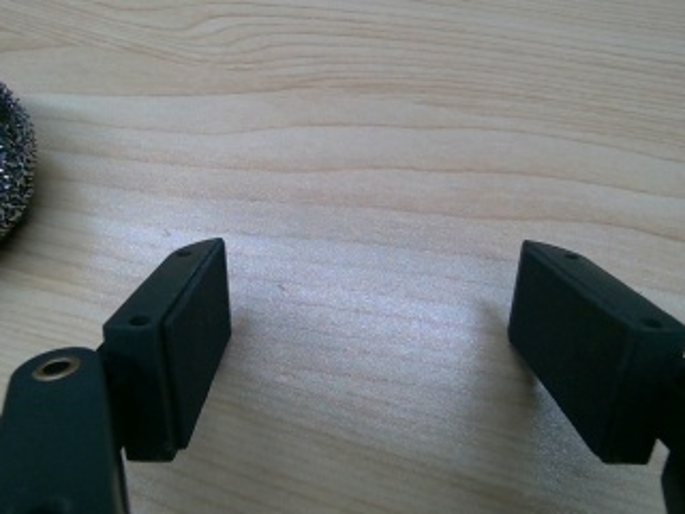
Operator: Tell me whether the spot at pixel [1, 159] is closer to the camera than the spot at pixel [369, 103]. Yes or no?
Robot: Yes.
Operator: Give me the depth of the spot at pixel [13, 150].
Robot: 103 mm.
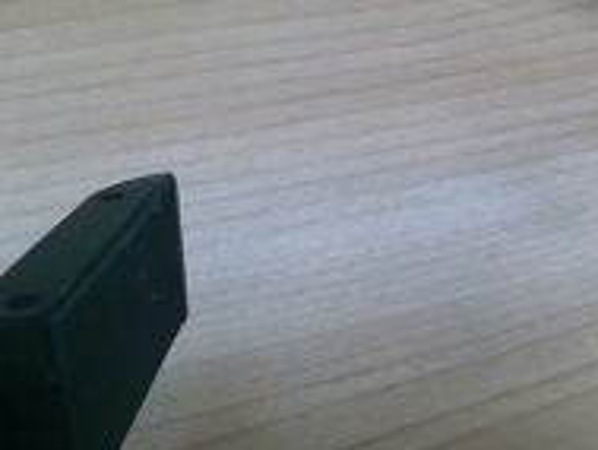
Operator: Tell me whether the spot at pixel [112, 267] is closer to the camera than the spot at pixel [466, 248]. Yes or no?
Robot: Yes.
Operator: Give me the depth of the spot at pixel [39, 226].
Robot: 135 mm.
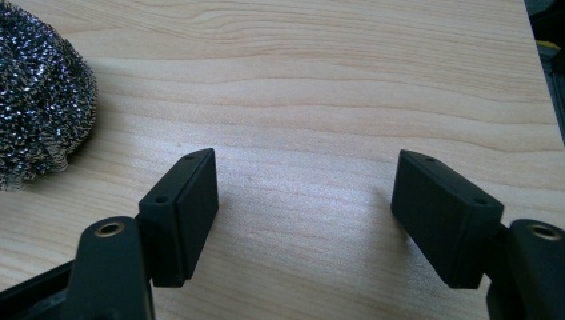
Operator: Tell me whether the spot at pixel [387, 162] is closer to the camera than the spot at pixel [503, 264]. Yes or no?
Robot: No.
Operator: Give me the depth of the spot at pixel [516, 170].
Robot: 118 mm.
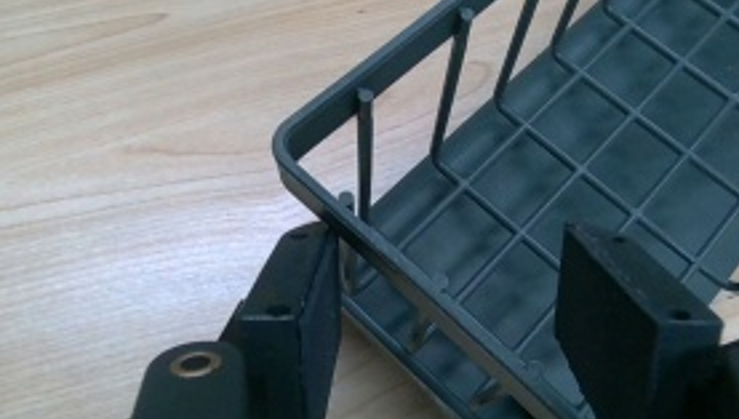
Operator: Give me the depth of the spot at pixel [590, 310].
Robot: 89 mm.
